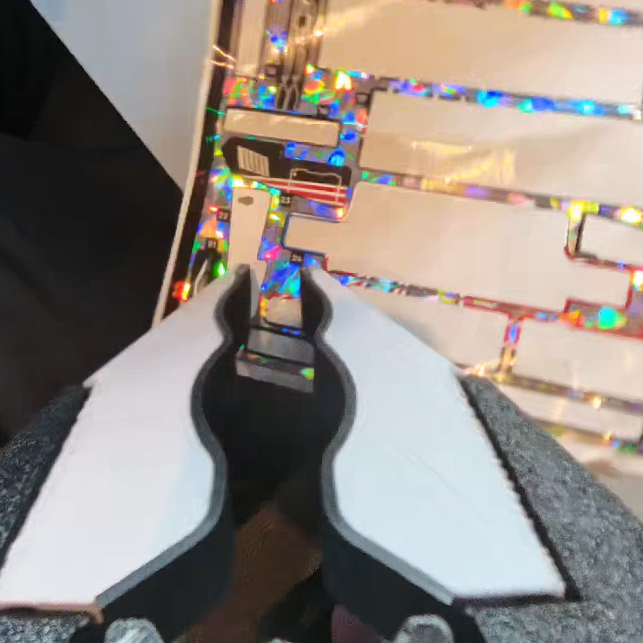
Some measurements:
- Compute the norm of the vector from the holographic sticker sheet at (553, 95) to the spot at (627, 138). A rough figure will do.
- The distance of the holographic sticker sheet at (553, 95) from the spot at (627, 138) is about 2 centimeters.
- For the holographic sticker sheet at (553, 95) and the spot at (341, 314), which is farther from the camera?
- Checking the holographic sticker sheet at (553, 95) against the spot at (341, 314), the farther from the camera turns out to be the holographic sticker sheet at (553, 95).
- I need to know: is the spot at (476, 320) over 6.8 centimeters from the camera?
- Yes.
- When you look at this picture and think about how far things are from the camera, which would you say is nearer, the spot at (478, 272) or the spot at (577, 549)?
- Comparing how far the spot at (478, 272) and the spot at (577, 549) are from the camera, the nearer is the spot at (577, 549).
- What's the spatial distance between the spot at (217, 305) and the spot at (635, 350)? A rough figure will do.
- The straight-line distance between the spot at (217, 305) and the spot at (635, 350) is 10 centimeters.
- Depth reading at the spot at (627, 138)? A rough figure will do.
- Judging by eye, the spot at (627, 138) is 14 centimeters from the camera.
